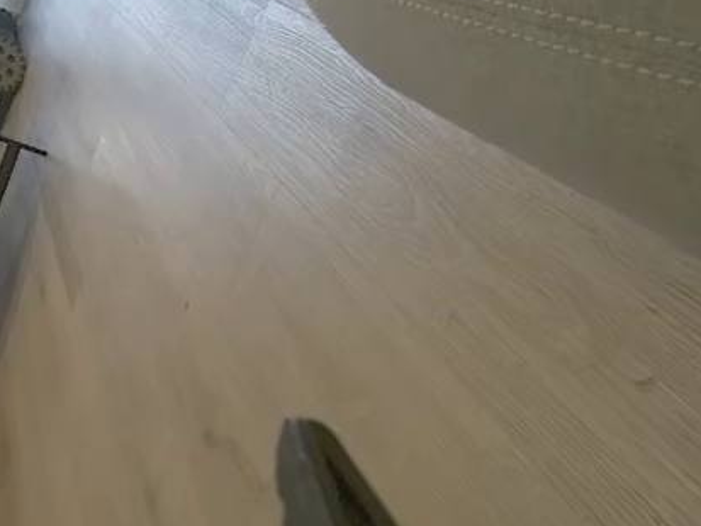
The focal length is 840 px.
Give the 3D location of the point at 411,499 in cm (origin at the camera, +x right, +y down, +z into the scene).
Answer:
(5.0, 20.6, 76.3)

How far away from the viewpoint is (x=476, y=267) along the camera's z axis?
2.569 ft

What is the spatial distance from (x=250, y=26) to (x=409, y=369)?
743 mm

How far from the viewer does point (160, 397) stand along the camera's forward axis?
1265 millimetres

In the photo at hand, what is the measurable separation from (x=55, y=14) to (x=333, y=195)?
222.5 centimetres

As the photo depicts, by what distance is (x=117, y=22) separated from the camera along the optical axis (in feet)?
6.80

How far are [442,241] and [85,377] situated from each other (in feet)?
3.27

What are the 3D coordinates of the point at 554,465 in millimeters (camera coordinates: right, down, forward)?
(140, 147, 662)

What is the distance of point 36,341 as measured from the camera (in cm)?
198.4

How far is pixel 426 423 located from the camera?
0.78 meters

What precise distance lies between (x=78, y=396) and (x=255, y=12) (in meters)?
0.80

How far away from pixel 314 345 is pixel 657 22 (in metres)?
0.68

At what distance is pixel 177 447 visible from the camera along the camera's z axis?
3.830ft

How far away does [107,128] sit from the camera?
1916 mm

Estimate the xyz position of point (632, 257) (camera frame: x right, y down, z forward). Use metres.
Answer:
(0.186, -0.002, 0.662)

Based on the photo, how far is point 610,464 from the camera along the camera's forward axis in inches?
24.69

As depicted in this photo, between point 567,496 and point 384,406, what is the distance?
0.22 metres

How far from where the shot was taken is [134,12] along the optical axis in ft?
6.40
